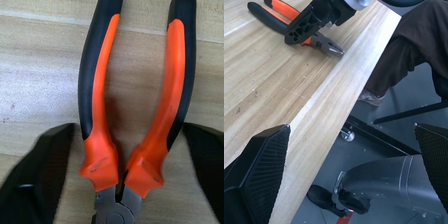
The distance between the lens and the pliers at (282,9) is 28.8 cm.
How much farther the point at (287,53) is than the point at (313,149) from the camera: 5.5 cm.
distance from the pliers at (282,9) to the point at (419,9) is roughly 67.6 cm
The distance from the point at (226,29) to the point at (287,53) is 8.5 cm.
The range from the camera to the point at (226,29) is 24.4 cm.
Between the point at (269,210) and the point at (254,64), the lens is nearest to the point at (269,210).
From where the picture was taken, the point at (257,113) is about 19.9 cm away.
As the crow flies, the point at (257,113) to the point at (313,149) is 7.2 cm.
